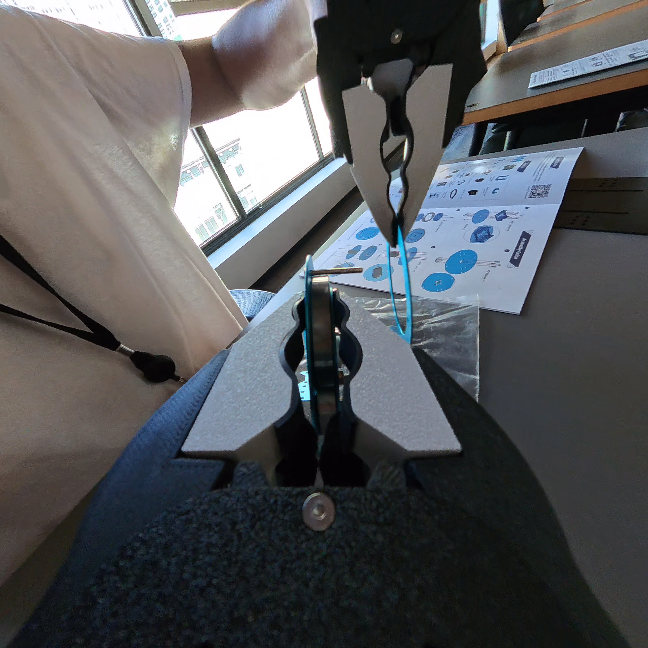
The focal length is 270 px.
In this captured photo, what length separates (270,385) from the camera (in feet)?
0.266

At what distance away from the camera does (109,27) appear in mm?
1360

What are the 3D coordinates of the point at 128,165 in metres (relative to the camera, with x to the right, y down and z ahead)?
(-0.223, -0.181, 0.309)

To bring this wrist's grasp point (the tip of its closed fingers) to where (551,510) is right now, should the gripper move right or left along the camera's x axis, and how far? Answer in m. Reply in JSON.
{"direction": "right", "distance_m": 0.045}

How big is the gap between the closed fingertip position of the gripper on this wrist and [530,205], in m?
0.373

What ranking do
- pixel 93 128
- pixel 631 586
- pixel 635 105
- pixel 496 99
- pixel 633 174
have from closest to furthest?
pixel 631 586 → pixel 93 128 → pixel 633 174 → pixel 635 105 → pixel 496 99

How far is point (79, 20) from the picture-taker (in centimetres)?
127.6

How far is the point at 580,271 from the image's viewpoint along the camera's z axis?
0.261 m

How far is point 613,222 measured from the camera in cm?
29.3

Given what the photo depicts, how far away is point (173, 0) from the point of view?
52.50 inches

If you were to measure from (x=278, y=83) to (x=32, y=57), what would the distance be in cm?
22.4

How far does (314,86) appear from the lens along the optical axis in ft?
8.300

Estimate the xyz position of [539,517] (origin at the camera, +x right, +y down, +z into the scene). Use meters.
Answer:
(0.041, 0.037, 0.052)

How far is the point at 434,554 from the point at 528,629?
0.043 feet

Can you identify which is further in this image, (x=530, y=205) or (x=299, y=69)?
(x=530, y=205)

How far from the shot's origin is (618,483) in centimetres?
14.9

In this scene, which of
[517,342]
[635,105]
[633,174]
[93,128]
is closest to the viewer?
[517,342]

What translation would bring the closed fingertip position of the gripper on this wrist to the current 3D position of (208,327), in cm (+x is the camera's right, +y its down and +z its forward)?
(-17.2, 2.0, 25.4)

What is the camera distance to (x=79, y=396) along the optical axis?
25.3 centimetres

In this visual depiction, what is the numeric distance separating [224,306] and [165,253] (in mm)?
119

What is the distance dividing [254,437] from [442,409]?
50 millimetres

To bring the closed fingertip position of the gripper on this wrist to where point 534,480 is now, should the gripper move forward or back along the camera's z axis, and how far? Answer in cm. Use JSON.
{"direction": "back", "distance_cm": 9.4}

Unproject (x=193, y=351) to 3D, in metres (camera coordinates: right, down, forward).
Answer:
(-0.178, 0.038, 0.369)

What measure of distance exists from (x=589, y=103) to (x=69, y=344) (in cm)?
118.1

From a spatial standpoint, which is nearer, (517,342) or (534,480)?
(534,480)

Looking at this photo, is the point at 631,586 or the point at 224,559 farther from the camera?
the point at 631,586

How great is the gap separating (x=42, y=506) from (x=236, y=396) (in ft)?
0.948
